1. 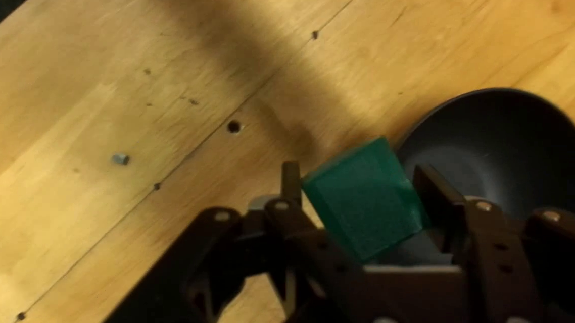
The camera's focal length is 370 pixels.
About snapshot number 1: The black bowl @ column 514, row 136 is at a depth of 11.1 inches.
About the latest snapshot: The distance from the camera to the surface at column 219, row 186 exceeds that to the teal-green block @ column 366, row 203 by 5.0 inches.
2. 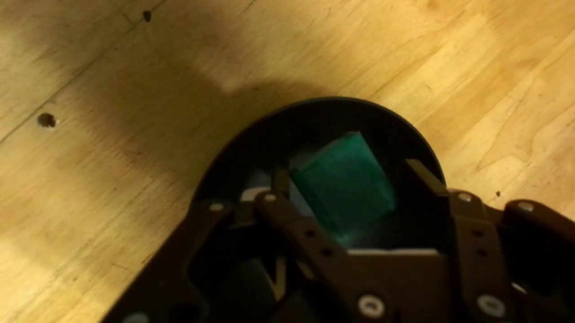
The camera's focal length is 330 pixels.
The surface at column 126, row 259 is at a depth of 9.1 inches.
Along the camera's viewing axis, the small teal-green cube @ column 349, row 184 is 6.1 inches out.
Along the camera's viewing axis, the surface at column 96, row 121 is 8.4 inches out.
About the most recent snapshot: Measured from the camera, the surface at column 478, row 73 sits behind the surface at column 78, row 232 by 2.5 inches.
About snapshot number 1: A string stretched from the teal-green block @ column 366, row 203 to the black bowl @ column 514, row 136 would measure 7.8 inches.
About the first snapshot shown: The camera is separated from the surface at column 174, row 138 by 10.6 inches.
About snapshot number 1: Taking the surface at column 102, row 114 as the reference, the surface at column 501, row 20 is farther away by 1.8 inches.
